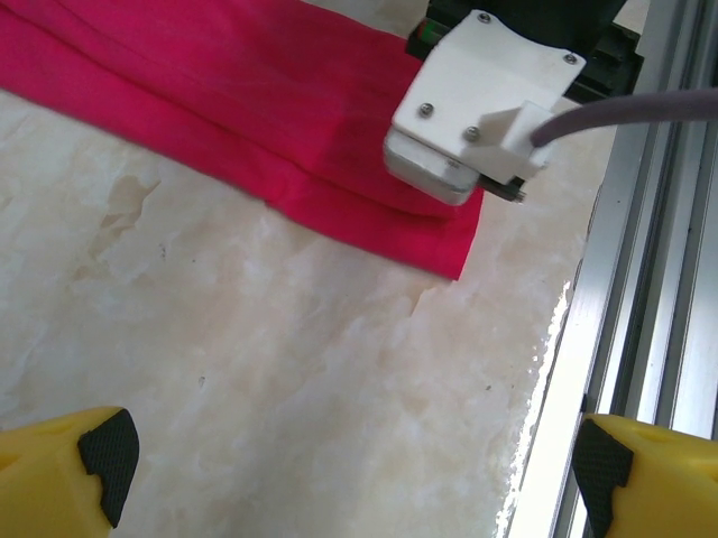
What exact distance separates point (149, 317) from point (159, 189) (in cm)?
8.5

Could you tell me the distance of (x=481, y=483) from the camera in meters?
0.221

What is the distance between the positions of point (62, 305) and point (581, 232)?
31.5cm

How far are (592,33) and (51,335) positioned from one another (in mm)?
309

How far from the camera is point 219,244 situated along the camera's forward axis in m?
0.269

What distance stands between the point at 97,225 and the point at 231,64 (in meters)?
0.144

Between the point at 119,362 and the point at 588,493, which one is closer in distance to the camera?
the point at 588,493

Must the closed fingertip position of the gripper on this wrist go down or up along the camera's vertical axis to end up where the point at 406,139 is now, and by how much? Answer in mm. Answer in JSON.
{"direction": "up", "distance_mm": 87}

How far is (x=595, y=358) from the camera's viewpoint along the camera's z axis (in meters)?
0.245

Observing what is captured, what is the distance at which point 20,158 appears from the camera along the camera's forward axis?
0.291 m

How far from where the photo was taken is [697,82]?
0.316 meters

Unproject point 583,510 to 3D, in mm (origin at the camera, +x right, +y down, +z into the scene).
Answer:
(115, 117, 215)

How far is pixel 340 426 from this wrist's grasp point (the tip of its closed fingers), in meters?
0.145

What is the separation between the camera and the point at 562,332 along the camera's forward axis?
0.821 feet

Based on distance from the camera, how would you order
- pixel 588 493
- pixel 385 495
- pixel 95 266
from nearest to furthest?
1. pixel 588 493
2. pixel 385 495
3. pixel 95 266

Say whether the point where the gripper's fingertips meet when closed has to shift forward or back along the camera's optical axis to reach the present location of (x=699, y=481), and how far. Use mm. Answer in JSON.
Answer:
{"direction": "back", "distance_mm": 29}

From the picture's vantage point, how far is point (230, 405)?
23.4cm

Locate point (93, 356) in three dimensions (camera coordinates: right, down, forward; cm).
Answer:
(-14.3, 4.7, 24.3)

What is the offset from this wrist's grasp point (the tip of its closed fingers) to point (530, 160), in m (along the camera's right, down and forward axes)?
(0.059, -0.072, 0.054)

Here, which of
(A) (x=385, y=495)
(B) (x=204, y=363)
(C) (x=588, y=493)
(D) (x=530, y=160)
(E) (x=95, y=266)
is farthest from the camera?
(E) (x=95, y=266)

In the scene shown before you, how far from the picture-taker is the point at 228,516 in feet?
0.706

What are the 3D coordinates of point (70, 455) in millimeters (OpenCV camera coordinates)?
(-48, 31, 74)

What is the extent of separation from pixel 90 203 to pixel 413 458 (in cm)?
24.8

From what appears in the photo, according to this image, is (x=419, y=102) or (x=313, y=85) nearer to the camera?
(x=419, y=102)

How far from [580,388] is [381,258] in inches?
5.17

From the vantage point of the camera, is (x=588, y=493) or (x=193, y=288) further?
(x=193, y=288)

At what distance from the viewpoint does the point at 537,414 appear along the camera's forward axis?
0.234m
